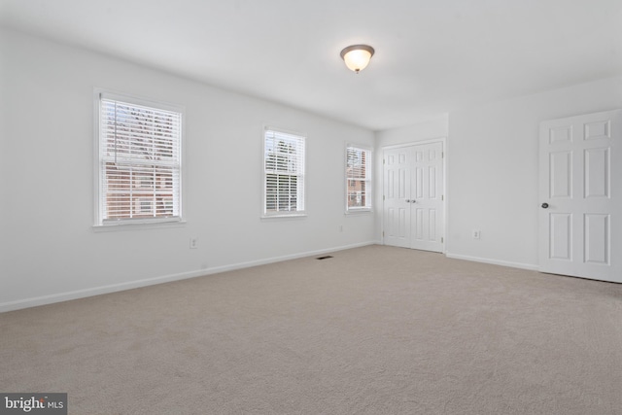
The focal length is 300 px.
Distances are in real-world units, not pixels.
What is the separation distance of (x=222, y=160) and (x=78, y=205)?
69.2 inches

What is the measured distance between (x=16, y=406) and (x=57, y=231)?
1967mm

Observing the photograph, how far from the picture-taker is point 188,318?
265cm

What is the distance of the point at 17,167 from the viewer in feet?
9.24

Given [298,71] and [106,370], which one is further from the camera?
[298,71]

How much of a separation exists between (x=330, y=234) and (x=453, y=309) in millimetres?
3274

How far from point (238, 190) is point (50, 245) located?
2217 mm

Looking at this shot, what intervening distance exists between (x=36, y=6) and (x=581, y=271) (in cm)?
659

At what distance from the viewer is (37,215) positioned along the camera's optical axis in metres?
2.92

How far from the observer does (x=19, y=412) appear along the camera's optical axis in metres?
1.51

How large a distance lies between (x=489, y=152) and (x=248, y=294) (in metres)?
4.38

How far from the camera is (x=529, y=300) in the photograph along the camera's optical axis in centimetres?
311

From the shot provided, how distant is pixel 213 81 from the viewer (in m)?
3.99

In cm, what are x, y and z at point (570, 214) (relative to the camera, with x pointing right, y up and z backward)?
(354, -9, -409)

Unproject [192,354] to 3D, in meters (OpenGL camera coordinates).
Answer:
(-0.80, -1.00, -2.03)

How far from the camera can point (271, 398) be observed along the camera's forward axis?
1.58 meters

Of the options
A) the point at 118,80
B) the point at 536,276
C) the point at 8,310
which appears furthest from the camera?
the point at 536,276

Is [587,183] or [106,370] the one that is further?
[587,183]

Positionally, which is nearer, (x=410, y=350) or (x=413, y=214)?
(x=410, y=350)

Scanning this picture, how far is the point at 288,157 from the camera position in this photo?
5.17m

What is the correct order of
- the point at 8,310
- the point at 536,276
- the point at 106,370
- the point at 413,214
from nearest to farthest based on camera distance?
the point at 106,370 < the point at 8,310 < the point at 536,276 < the point at 413,214

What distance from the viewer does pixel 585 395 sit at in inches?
63.1

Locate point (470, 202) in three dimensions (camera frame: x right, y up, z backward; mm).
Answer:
(2743, 83, -5137)
